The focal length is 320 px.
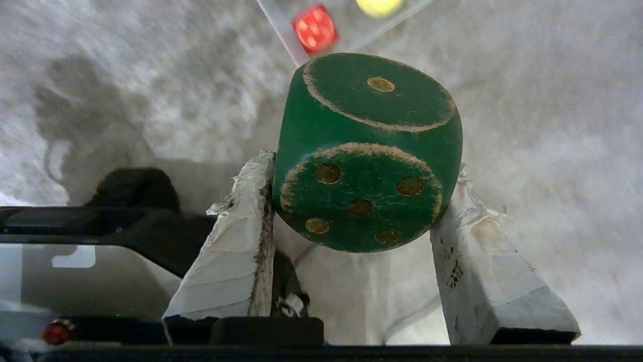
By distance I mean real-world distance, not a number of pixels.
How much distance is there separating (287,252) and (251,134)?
220mm

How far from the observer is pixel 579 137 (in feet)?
1.62

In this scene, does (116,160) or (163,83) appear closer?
(163,83)

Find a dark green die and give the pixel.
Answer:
(366, 151)

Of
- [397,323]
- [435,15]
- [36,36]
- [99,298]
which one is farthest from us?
[397,323]

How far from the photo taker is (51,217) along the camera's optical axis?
1.172 feet

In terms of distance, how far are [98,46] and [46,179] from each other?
27.0 centimetres

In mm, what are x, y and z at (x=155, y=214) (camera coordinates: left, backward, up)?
(197, -383, -35)

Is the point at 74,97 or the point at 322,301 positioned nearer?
the point at 74,97

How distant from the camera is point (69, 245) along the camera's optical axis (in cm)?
31.9

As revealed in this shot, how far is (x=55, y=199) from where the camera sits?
1.952 feet

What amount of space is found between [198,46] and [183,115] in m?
0.11

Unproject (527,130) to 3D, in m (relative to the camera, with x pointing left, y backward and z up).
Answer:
(-0.312, -0.490, 0.083)

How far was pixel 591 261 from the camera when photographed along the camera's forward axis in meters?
0.59

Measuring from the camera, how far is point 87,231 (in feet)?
1.10

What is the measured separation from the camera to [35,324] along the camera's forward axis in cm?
37.0

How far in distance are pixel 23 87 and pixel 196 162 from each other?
294mm

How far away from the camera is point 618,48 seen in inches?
17.39
